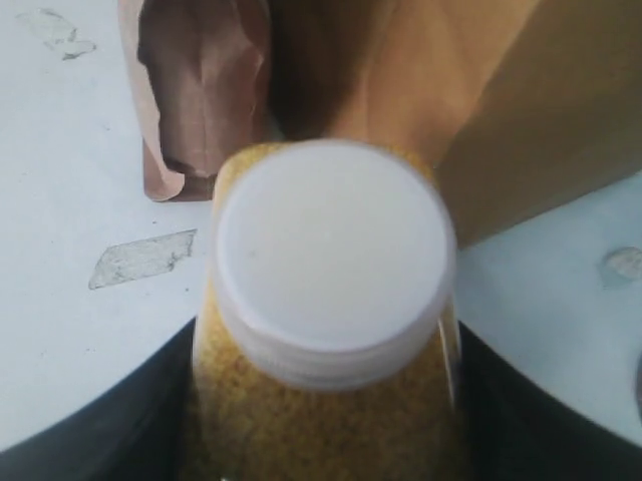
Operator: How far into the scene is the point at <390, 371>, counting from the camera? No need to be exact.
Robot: Roughly 0.08 meters.
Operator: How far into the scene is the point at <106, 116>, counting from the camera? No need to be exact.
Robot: Roughly 0.29 meters.
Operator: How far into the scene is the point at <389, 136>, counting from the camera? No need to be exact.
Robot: Roughly 0.18 meters.
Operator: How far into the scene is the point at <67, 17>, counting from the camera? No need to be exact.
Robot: Roughly 0.31 meters.
